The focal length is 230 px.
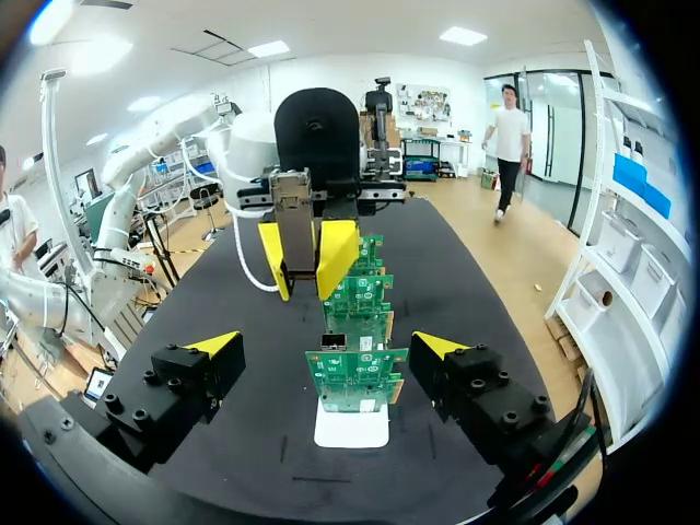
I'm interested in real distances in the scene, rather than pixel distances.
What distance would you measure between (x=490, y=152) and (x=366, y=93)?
131.03 inches

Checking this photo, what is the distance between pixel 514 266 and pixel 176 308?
215.4 centimetres

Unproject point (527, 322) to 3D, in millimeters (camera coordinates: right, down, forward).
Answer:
(1217, 426, 1041)

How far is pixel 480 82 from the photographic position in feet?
9.66

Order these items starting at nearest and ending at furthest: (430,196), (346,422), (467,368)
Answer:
(467,368), (346,422), (430,196)

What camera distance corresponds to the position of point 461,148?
3.75 m

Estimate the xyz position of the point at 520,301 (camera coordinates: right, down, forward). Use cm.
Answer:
(127.8, 32.1, 120.2)

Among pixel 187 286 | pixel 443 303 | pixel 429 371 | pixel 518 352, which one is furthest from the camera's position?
pixel 187 286

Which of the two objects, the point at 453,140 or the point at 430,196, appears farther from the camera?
the point at 453,140

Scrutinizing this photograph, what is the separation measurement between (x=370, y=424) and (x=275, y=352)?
166 mm

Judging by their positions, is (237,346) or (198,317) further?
(198,317)

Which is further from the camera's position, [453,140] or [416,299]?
[453,140]

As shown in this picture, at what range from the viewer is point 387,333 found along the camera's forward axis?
23.6cm

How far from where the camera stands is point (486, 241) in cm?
188.2

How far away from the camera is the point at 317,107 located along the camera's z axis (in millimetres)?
150

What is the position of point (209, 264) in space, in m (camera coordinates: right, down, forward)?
(-0.319, 0.023, 0.523)

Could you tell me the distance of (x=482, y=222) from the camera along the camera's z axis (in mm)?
2199

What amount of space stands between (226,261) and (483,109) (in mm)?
5182

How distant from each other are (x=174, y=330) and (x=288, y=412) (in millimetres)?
271

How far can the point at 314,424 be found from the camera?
206 mm

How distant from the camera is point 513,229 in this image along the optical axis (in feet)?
6.64

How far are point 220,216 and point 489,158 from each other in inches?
203.33

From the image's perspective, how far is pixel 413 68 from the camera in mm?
3032
